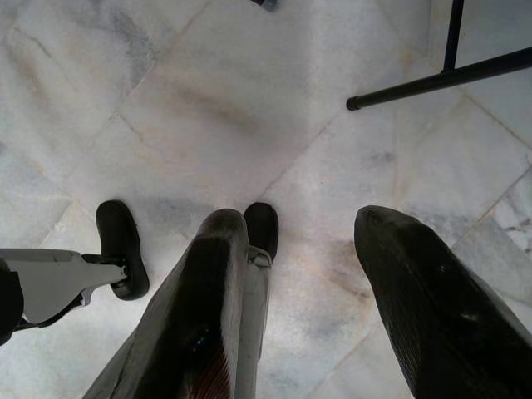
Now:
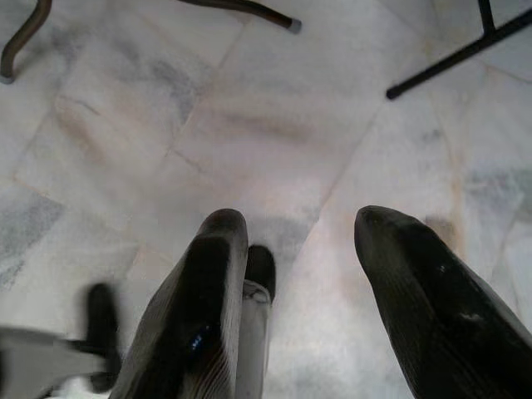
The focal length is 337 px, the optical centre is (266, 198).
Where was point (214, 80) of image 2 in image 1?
[173, 46]
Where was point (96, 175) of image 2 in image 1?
[40, 121]
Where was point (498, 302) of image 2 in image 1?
on the gripper
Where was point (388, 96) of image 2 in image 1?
[349, 105]
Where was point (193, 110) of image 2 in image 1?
[146, 75]
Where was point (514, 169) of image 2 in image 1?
[455, 211]
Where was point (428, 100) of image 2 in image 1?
[390, 119]
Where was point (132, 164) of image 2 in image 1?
[77, 118]
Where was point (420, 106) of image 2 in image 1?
[379, 123]
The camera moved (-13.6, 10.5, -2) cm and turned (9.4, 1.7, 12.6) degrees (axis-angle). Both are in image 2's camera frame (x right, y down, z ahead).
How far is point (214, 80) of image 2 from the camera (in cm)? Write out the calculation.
In image 1: (173, 46)
Lens distortion: small
Corrected for the turn = (173, 46) rotated by (-9.4, -1.7, -12.6) degrees = (144, 130)
Parallax in x = 144 - 214 = -70 px
Pixels from centre = 144 - 266 = -122 px
Depth = (focal length × move right - pixels from centre × move ahead) / parallax = (337 × (-13.6) - (-122) × (-2)) / (-70) = (-4583.2 - 244) / (-70) = -4827.2 / (-70) = 69.0 cm
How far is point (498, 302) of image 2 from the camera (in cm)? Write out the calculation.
In image 1: it moves with the camera, so can't triangulate
Estimated depth ≈ 6.2 cm
